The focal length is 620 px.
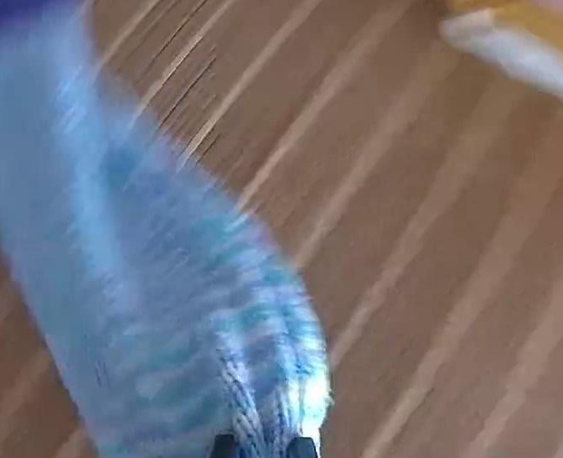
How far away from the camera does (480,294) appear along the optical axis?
200 millimetres

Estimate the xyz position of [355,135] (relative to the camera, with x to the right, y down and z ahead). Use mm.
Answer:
(26, -33, 220)

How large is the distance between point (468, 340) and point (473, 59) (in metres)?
0.108

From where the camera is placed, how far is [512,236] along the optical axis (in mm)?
206

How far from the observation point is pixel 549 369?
0.625ft

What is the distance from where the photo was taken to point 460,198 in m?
0.211

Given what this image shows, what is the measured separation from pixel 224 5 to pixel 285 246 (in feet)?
0.342

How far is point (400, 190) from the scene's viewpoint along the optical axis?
21.2 cm

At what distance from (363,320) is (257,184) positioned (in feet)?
0.192

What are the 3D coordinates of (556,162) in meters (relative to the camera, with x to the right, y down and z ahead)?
(0.101, -0.027, 0.214)

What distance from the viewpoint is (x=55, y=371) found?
203 mm

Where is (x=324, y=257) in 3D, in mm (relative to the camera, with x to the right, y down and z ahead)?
(14, 9, 206)

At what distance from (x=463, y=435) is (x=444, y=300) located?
4.4 cm

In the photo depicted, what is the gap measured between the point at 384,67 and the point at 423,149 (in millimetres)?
36

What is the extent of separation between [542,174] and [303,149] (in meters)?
0.087

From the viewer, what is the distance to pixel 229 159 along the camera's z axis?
21.9 centimetres

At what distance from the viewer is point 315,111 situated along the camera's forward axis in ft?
0.733

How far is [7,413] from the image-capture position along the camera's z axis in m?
0.199
